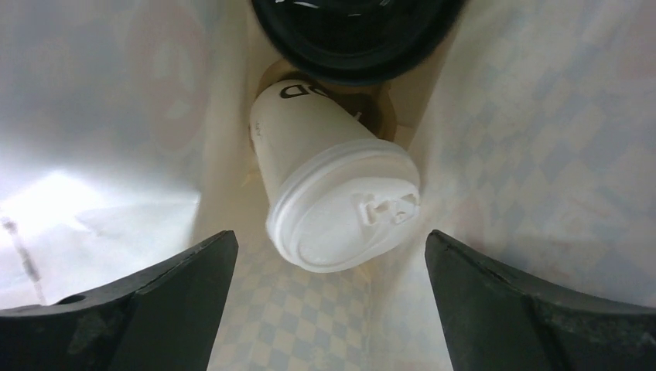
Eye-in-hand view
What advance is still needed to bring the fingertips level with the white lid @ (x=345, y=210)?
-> 16 mm
